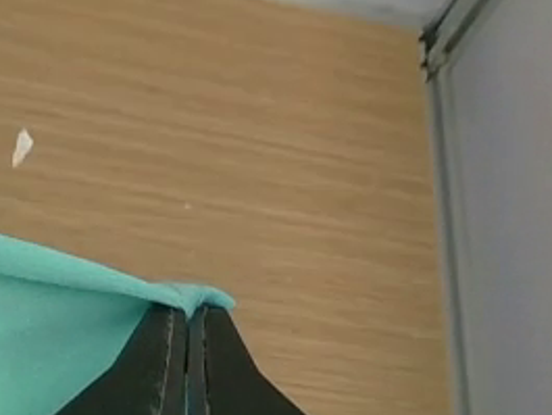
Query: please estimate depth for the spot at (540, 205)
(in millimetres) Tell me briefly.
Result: About 575 mm.
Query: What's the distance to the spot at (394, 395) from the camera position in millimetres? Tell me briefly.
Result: Approximately 525 mm.
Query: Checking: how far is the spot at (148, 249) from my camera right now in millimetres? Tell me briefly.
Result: 522 mm or so.
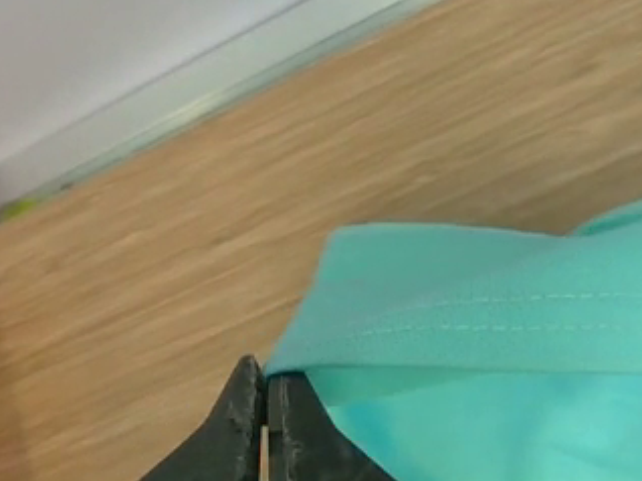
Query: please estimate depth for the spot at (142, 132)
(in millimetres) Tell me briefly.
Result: About 368 mm.
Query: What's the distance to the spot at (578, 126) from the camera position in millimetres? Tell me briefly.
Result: Approximately 288 mm.
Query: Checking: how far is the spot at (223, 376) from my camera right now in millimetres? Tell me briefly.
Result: 311 mm or so.
